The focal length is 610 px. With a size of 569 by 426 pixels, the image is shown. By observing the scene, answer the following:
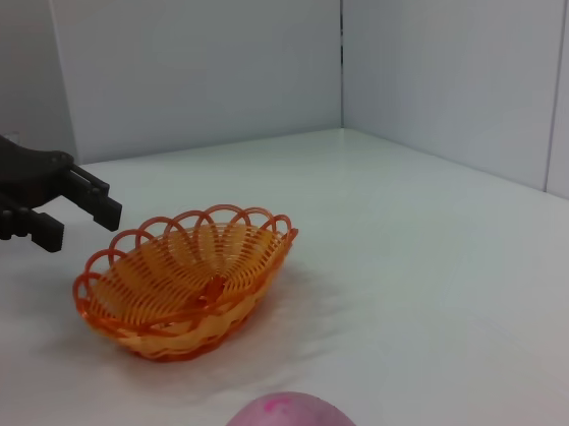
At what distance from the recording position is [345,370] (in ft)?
1.126

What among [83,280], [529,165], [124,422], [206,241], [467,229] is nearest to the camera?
[124,422]

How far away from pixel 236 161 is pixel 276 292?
0.373m

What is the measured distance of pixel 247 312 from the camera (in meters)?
0.374

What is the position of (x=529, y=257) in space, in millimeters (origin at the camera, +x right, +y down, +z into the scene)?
(186, 34, 474)

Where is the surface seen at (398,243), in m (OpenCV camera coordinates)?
(0.094, 0.025, 0.510)

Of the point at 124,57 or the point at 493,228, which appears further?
the point at 124,57

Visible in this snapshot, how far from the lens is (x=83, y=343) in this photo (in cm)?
38.3

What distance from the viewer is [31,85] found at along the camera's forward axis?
0.795 metres

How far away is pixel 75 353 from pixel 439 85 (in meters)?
0.518

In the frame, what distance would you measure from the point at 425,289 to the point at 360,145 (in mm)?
423

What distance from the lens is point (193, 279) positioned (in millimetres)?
413

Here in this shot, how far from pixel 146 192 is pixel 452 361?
1.382 feet

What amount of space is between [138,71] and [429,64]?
1.201 ft

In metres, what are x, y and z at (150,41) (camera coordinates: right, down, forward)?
(-0.173, -0.221, 0.800)

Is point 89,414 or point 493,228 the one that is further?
point 493,228

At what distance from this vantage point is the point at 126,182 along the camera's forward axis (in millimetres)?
716

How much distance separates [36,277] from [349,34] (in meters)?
0.571

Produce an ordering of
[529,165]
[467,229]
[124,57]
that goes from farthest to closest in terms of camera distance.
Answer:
1. [124,57]
2. [529,165]
3. [467,229]

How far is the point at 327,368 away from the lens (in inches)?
13.62

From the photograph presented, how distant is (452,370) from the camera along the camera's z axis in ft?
1.116

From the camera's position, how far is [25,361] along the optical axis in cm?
36.6

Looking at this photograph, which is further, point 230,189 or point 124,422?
point 230,189
